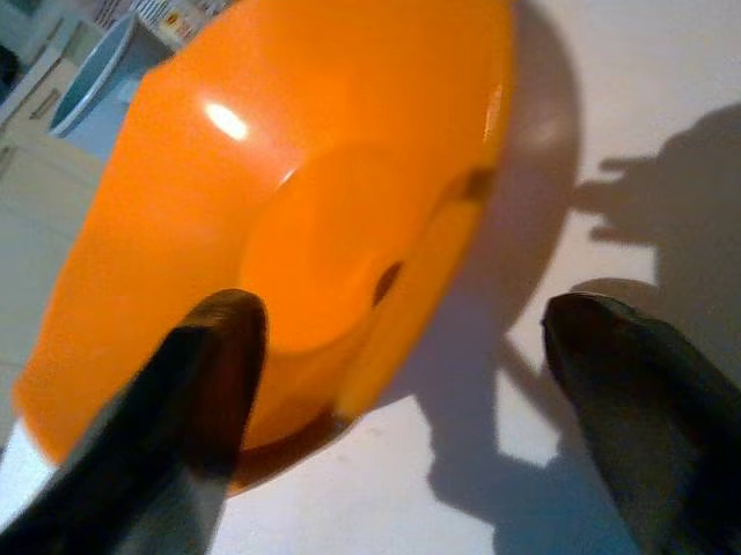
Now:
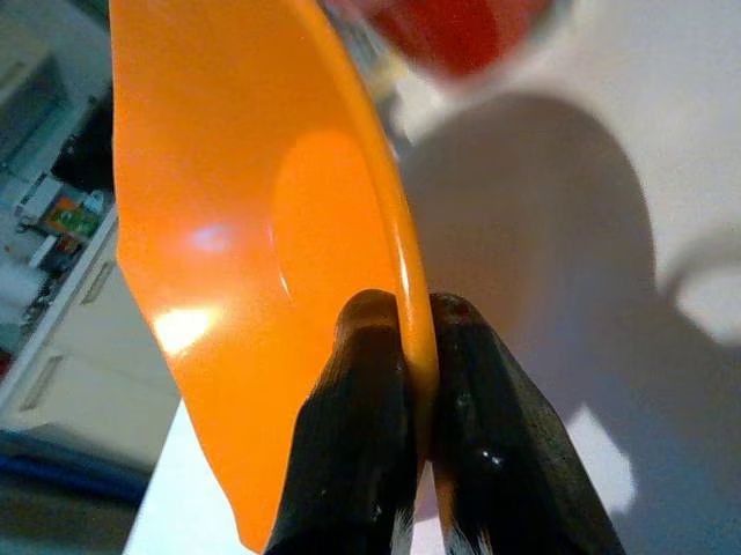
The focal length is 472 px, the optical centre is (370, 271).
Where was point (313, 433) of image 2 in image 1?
on the gripper
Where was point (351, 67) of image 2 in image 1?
moved
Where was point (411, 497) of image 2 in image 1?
on the gripper
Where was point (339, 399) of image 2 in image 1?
on the gripper
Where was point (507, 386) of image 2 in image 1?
on the gripper
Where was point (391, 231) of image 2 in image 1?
moved
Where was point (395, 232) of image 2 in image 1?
moved
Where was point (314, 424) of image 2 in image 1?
on the gripper
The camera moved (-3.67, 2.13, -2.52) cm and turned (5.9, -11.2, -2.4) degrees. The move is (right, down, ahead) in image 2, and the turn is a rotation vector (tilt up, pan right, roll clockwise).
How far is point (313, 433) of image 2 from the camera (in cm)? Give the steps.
Same point in image 1: it moves with the camera, so can't triangulate
Estimated depth ≈ 6.1 cm
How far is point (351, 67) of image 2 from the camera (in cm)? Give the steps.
Same point in image 1: it moved, so can't triangulate
Estimated depth ≈ 7.4 cm
